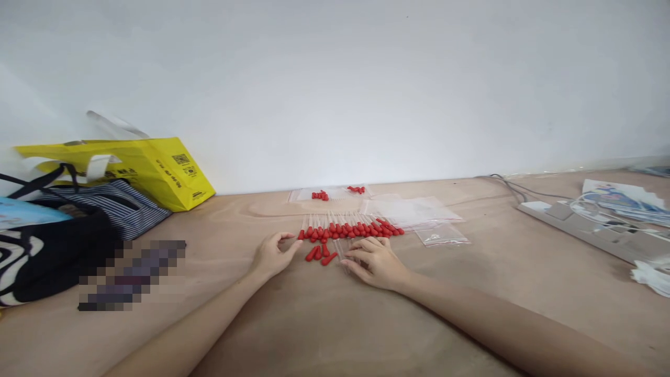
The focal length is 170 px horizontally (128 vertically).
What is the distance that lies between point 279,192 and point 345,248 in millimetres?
409

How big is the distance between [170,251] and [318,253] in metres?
0.34

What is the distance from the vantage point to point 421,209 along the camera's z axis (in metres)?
0.49

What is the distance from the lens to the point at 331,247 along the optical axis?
0.36 metres

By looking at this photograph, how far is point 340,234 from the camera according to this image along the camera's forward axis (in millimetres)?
394

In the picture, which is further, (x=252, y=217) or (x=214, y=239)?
(x=252, y=217)

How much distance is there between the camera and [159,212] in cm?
50.1

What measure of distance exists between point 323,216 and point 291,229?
10.0 centimetres

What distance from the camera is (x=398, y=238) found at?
0.39 meters

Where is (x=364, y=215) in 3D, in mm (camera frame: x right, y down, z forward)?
(61, 102, 465)

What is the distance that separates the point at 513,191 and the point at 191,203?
1.14m

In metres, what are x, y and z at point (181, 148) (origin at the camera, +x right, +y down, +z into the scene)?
(-0.526, -0.172, 0.538)

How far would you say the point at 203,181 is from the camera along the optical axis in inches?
23.93

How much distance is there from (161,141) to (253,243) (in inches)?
19.99

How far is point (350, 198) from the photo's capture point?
574 mm

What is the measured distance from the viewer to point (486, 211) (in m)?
0.48

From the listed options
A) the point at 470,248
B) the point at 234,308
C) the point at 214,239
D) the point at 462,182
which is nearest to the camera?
the point at 234,308

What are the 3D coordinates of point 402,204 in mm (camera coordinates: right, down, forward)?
(185, 66, 516)

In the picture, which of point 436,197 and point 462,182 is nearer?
point 436,197

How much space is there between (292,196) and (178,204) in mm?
347

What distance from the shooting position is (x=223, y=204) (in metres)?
0.58

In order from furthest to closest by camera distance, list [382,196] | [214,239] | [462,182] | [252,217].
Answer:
[462,182], [382,196], [252,217], [214,239]

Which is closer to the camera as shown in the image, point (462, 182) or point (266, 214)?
point (266, 214)
